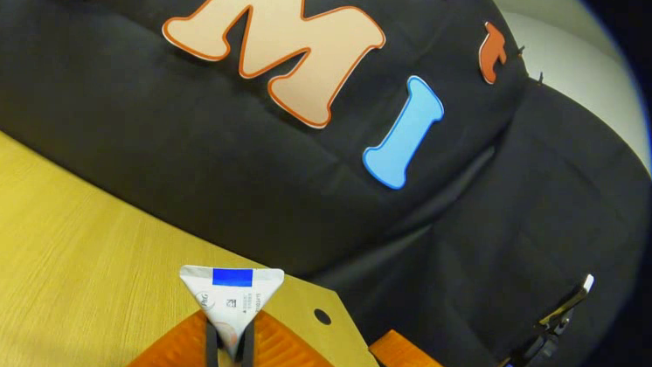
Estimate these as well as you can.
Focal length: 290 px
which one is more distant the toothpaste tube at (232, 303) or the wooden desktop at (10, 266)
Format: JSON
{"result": "wooden desktop"}
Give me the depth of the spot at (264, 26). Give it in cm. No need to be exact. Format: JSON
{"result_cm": 39}
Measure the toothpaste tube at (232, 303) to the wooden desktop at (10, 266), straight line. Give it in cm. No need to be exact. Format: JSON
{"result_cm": 30}
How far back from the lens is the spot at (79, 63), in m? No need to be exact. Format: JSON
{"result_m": 0.28}
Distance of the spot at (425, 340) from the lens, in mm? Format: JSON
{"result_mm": 610}
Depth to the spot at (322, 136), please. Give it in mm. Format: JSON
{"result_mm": 527}
